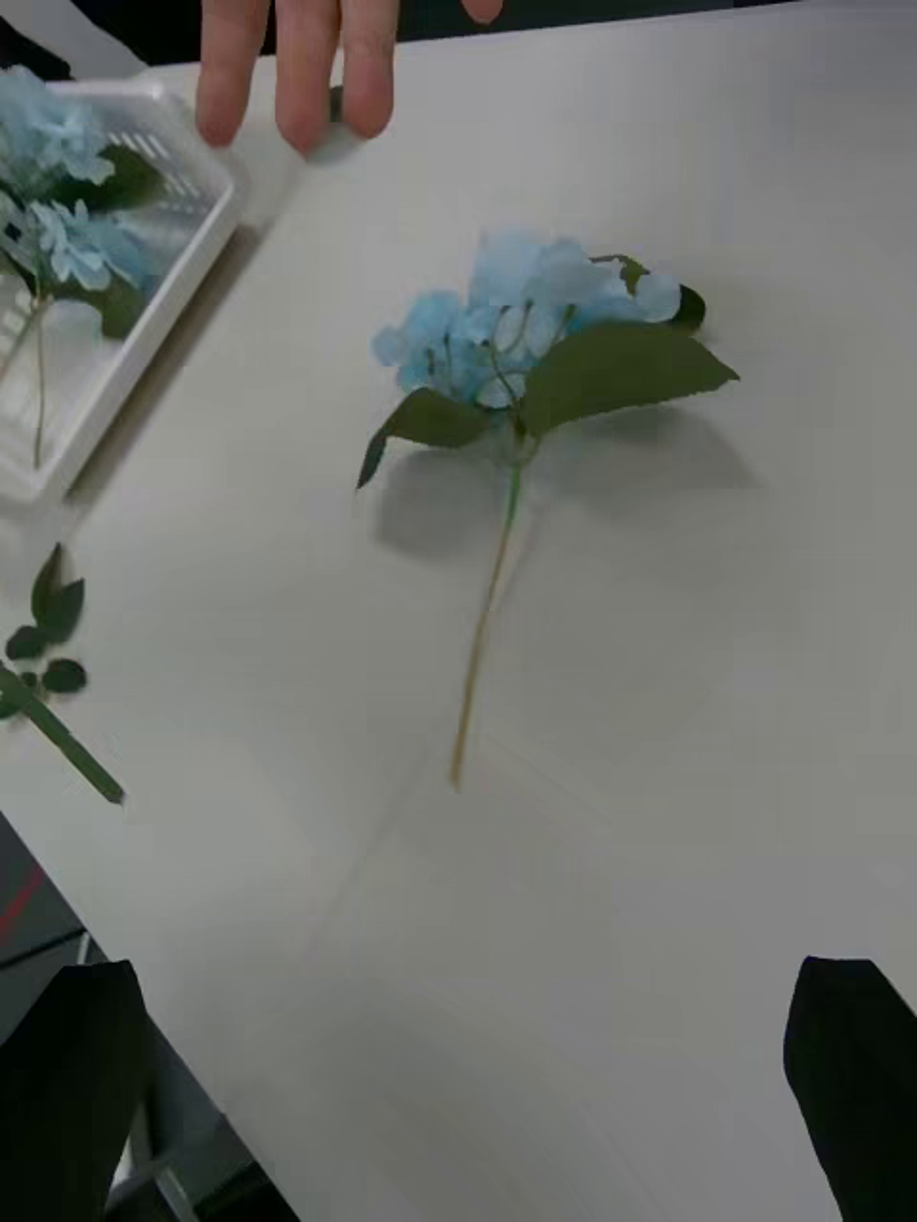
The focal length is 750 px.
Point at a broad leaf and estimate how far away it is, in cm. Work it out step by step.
Position in the image: (610, 367)
Endpoints: (525, 393), (700, 345)
Span in the image = sqrt((700 - 525)^2 + (393 - 345)^2) = 181 px
Physical span ≈ 8.5 cm
Distance from the camera = focal length * physical span / span in the image = 750 * 8.5 / 181 = 35.2 cm
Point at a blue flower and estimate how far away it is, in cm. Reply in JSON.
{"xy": [37, 128], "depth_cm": 60.0}
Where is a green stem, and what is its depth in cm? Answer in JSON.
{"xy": [62, 736], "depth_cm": 54.7}
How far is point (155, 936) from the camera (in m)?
0.450
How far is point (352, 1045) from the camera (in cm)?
36.8
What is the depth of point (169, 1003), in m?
0.429
